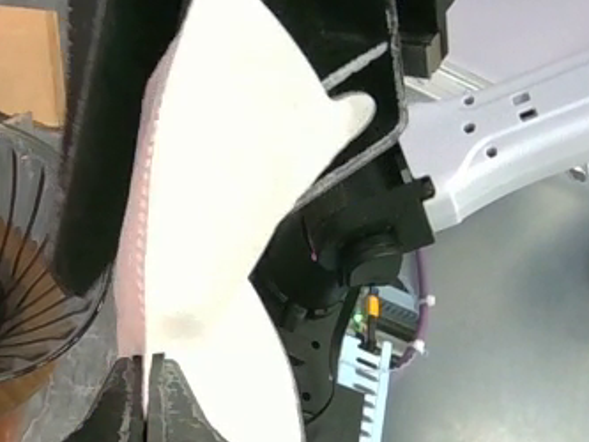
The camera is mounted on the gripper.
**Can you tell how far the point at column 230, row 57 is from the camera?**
around 14.6 cm

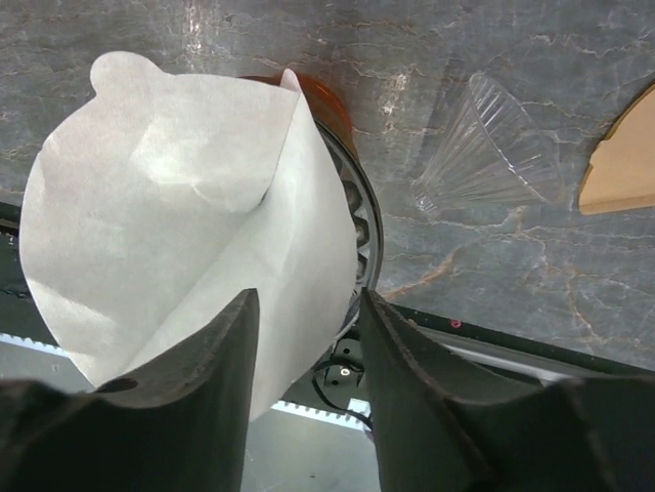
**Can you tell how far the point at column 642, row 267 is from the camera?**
around 36.3 cm

